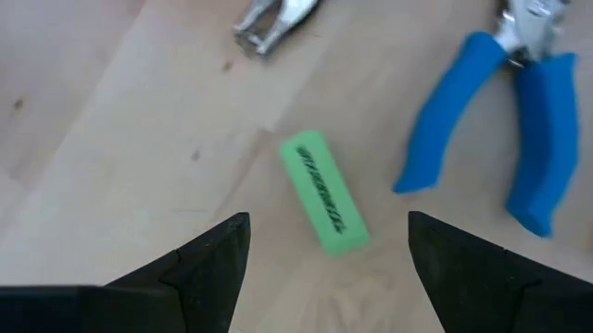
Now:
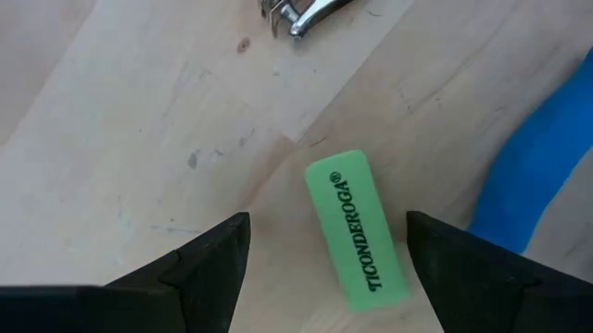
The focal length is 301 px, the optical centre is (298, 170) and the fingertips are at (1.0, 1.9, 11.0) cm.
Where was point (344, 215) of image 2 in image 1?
[310, 176]
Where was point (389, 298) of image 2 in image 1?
[352, 236]
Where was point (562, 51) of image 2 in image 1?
[449, 43]
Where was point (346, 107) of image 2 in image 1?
[305, 103]
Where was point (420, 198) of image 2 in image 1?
[366, 161]
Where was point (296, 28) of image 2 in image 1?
[261, 49]
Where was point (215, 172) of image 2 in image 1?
[213, 161]
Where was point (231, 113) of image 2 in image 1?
[221, 116]
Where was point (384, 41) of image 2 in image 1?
[326, 53]
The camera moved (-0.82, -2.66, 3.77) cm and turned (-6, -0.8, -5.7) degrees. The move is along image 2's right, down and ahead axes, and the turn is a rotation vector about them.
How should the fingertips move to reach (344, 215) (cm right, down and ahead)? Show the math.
In image 1: (310, 176)
Lens distortion: small
With the camera's turn undone = (310, 176) rotated by (6, 0.8, 5.7) degrees = (315, 146)
Disparity in y = 146 − 215 = -69 px
Pixels from centre = 146 − 170 = -24 px
Depth = (focal length × move down − pixels from centre × move ahead) / disparity = (301 × (-2.66) − (-24) × 3.77) / (-69) = (-800.66 − (-90.48)) / (-69) = -710.18 / (-69) = 10.3 cm
Right of the camera = (x − centre x) × depth / focal length = (344 − 298) × 10.3 / 301 = 1.6 cm
Down from the camera = (y − centre y) × depth / focal length = (215 − 170) × 10.3 / 301 = 1.5 cm
Offset = (right, down, depth) − fingertips = (1.6, 1.5, 10.3) − (1.0, 1.9, 11.0) = (0.6, -0.4, -0.7) cm
Is that point where the fingertips would close? yes
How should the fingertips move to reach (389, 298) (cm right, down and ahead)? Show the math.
In image 1: (352, 236)
Lens distortion: small
With the camera's turn undone = (352, 236) rotated by (6, 0.8, 5.7) degrees = (350, 209)
Disparity in y = 209 − 298 = -89 px
Pixels from centre = 209 − 170 = 39 px
Depth = (focal length × move down − pixels from centre × move ahead) / disparity = (301 × (-2.66) − 39 × 3.77) / (-89) = (-800.66 − 147.03) / (-89) = -947.69 / (-89) = 10.6 cm
Right of the camera = (x − centre x) × depth / focal length = (389 − 298) × 10.6 / 301 = 3.2 cm
Down from the camera = (y − centre y) × depth / focal length = (298 − 170) × 10.6 / 301 = 4.5 cm
Offset = (right, down, depth) − fingertips = (3.2, 4.5, 10.6) − (1.0, 1.9, 11.0) = (2.2, 2.6, -0.4) cm
Is that point where the fingertips would close? no
